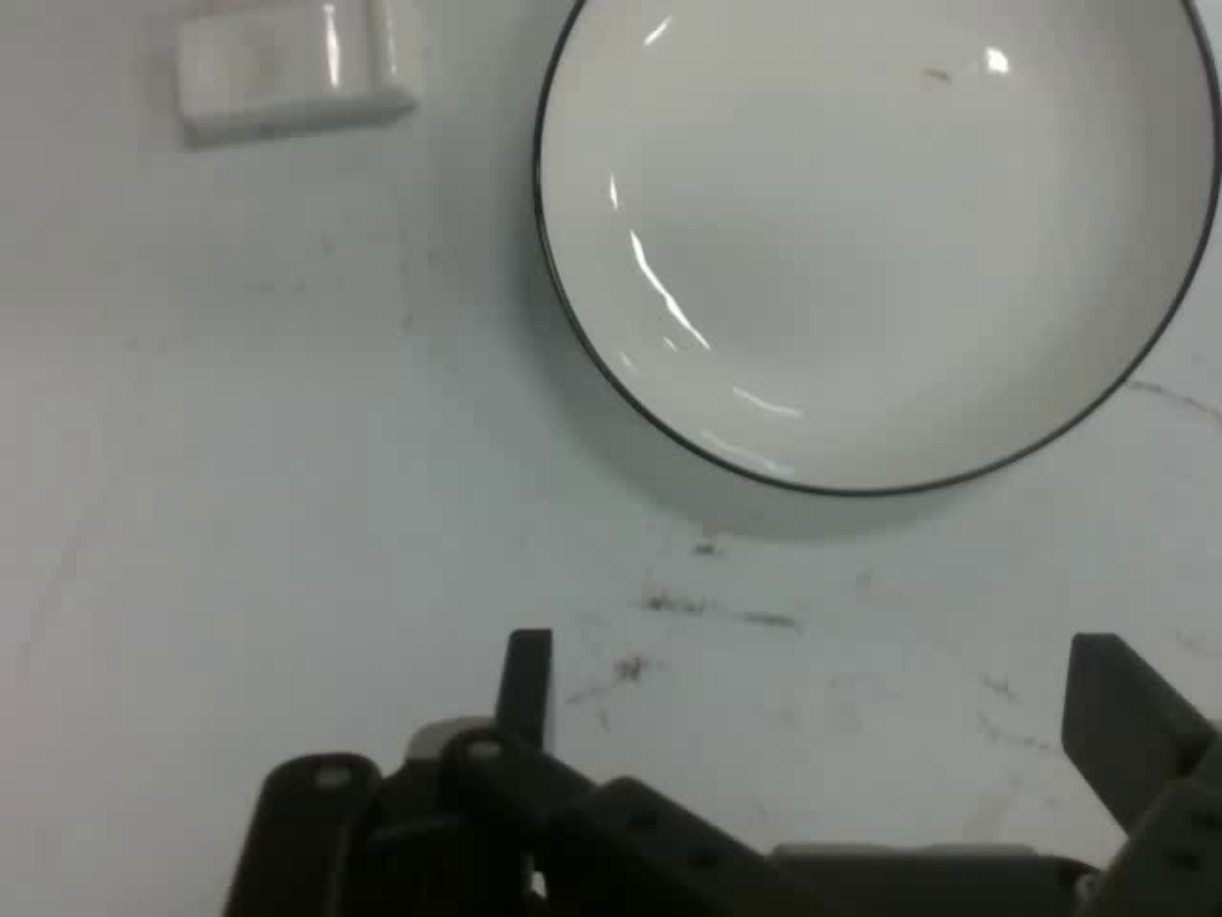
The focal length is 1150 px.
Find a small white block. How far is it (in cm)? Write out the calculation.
Position in the image: (319, 62)
Opposite edges: (180, 81), (402, 52)
Apparent span = sqrt((402 - 180)^2 + (81 - 52)^2) = 224 px
Physical span ≈ 6.9 cm
Distance = focal length * physical span / apparent span = 1150 * 6.9 / 224 = 35.4 cm
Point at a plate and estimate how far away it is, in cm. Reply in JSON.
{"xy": [867, 239], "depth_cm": 33.6}
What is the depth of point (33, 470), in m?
0.375
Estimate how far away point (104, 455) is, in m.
0.372
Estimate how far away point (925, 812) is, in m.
0.341
